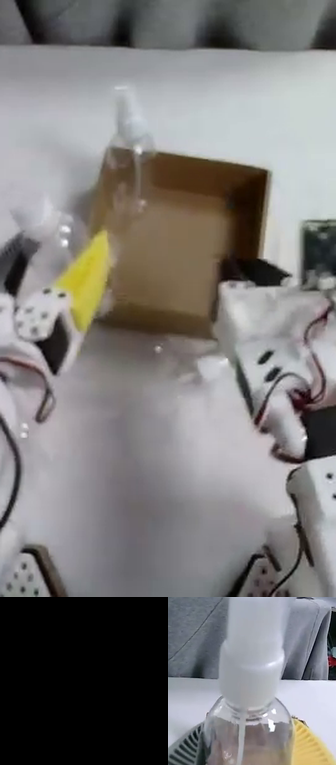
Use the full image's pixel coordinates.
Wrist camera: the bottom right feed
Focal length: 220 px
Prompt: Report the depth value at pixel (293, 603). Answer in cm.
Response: Maybe 51.6 cm.

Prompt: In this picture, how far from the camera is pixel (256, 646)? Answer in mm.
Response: That's 80 mm.

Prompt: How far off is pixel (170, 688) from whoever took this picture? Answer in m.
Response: Close to 0.473 m.

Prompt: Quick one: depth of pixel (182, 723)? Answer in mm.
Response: It's 393 mm away.

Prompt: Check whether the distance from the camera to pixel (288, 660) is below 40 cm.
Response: no

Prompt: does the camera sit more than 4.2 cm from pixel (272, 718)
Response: yes

